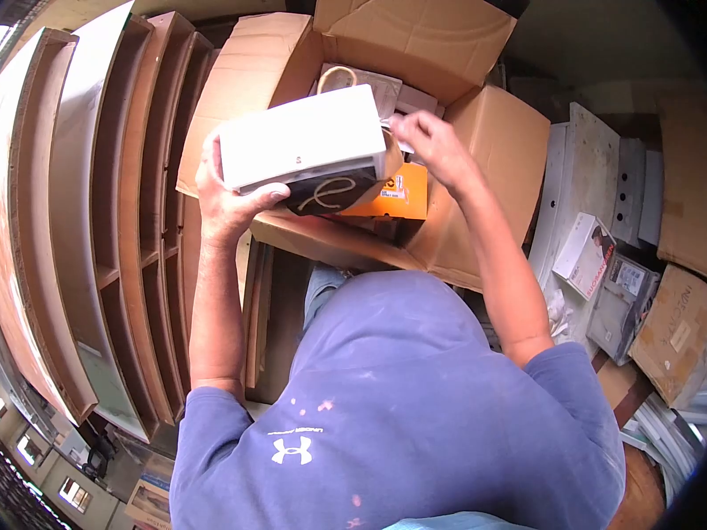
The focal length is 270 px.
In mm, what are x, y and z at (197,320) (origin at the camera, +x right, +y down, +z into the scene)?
(-211, 76, 321)

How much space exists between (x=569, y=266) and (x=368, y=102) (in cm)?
73.3

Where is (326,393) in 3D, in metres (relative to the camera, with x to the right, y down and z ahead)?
(-0.025, 0.125, 0.243)

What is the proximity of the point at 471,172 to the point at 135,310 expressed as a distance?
75.0cm

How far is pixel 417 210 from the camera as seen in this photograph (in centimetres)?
59.6

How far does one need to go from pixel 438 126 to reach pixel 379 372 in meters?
0.29

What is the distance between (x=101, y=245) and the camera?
1.405 ft

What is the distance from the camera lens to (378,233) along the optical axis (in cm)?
75.4

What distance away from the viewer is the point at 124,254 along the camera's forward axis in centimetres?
46.2

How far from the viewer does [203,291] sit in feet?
1.00

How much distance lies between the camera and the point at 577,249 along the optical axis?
591 mm

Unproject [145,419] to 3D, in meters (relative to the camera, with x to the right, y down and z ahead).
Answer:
(-0.720, 0.557, 0.628)

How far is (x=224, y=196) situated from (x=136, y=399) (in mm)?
861

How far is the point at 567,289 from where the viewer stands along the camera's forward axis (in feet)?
2.32

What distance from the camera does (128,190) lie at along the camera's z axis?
418mm

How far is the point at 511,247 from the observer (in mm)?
293

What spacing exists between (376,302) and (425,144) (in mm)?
202
